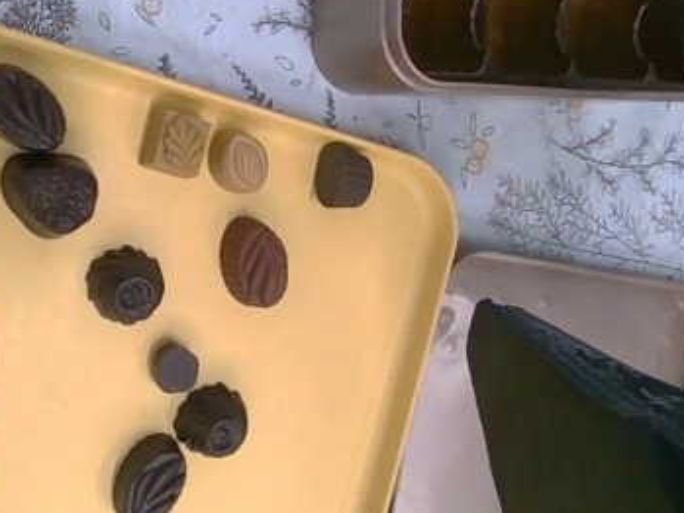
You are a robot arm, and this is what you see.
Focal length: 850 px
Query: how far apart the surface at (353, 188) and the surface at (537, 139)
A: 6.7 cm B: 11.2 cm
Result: B
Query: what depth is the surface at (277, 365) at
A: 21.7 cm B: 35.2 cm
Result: B
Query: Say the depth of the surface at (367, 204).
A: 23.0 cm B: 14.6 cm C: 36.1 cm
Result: C
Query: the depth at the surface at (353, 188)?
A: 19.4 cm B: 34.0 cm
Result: B
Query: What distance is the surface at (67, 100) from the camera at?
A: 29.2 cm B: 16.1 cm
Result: A
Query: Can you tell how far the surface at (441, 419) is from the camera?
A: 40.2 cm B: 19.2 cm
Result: A
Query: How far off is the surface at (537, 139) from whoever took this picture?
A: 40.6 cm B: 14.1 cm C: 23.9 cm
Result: A
